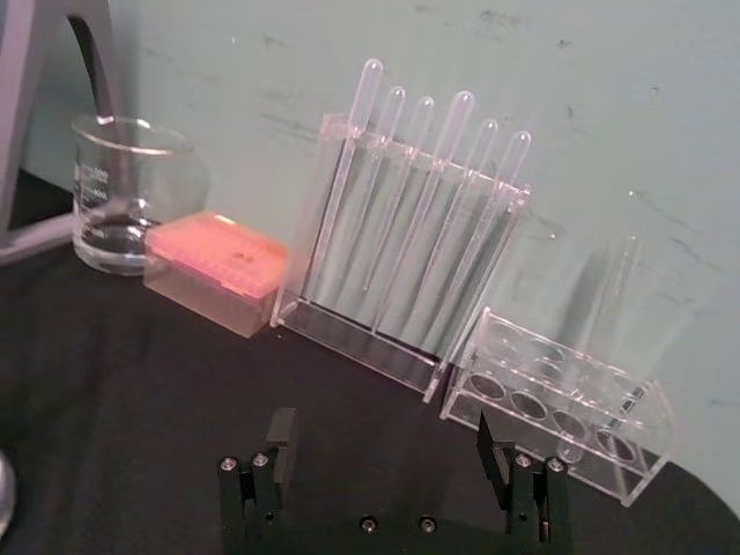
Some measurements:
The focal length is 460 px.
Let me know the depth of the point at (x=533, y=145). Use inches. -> 13.9
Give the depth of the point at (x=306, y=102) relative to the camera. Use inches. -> 15.6
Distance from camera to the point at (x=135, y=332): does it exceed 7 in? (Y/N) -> Y
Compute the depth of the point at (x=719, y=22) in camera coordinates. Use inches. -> 11.5
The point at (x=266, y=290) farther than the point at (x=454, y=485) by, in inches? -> 2.4
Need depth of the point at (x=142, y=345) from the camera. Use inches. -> 13.2
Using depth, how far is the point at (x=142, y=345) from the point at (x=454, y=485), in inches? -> 9.7
